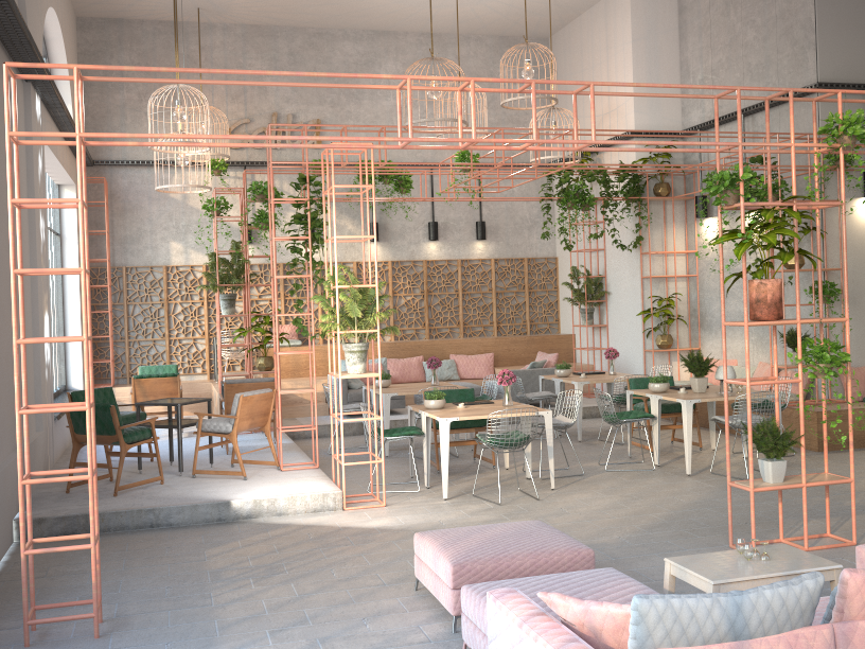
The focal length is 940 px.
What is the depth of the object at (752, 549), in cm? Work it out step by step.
Edge pixels: (736, 549), (768, 550)
Actual span: about 18.3 cm
Span in the image = sqrt((768 - 736)^2 + (550 - 549)^2) = 32 px
Depth = focal length * actual span / span in the image = 940 * 18.3 / 32 = 537.6 cm
